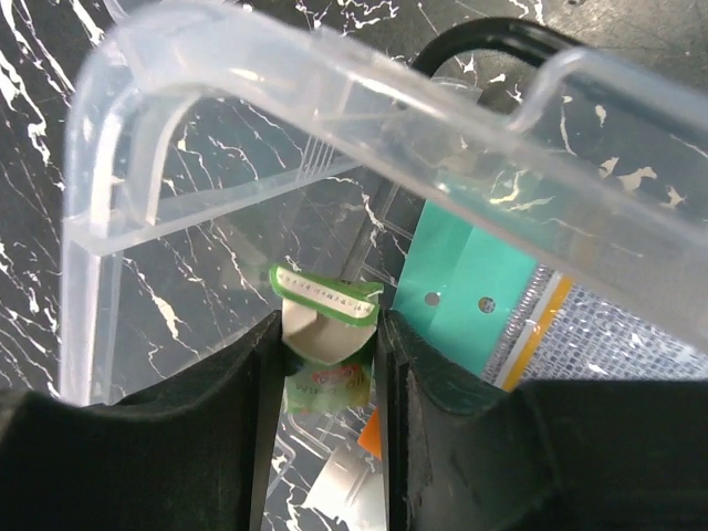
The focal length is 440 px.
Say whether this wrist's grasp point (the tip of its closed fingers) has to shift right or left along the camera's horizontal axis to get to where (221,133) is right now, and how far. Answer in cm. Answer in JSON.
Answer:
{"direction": "left", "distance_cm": 5.2}

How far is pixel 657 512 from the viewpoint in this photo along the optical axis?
28 mm

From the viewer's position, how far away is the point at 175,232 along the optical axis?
0.230 m

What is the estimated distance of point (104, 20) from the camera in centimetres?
20.0

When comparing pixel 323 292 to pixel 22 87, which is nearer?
pixel 323 292

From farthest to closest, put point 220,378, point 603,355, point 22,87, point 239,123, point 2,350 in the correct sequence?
1. point 2,350
2. point 22,87
3. point 239,123
4. point 603,355
5. point 220,378

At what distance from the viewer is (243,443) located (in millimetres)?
87

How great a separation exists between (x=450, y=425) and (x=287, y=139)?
0.156 metres

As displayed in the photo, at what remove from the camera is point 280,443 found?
0.830 feet

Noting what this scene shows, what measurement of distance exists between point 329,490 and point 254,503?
0.377 feet

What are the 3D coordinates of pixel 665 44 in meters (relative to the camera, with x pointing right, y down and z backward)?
(0.089, -0.064, -0.123)

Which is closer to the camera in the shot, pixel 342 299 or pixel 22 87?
pixel 342 299

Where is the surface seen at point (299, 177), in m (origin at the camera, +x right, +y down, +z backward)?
(-0.024, -0.040, -0.187)

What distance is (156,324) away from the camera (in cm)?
26.3

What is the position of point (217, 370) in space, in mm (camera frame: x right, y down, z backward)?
(-28, 21, -90)

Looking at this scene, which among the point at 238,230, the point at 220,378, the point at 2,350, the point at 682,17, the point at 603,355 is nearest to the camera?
the point at 220,378

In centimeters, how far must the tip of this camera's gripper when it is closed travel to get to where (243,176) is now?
8.8

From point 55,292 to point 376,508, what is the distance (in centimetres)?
25.7

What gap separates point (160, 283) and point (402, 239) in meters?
0.149

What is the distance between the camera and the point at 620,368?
0.523 feet

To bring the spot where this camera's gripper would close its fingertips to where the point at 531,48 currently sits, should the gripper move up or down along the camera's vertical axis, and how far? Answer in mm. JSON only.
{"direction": "up", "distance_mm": 85}

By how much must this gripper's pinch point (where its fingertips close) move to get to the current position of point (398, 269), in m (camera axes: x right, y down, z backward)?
(0.027, -0.017, -0.034)

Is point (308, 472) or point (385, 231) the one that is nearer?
point (385, 231)

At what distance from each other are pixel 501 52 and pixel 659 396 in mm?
136

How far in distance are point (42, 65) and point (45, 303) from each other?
0.164 m

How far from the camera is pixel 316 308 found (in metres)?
0.136

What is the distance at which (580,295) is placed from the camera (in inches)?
6.13
